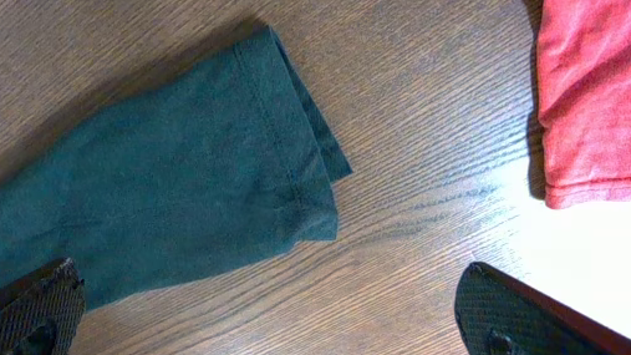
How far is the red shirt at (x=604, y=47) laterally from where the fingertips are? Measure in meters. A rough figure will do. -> right: 0.18
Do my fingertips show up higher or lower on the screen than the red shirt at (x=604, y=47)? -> lower
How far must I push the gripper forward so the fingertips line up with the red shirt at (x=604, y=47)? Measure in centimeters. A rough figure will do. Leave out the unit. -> 15
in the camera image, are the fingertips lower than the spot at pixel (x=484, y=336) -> no
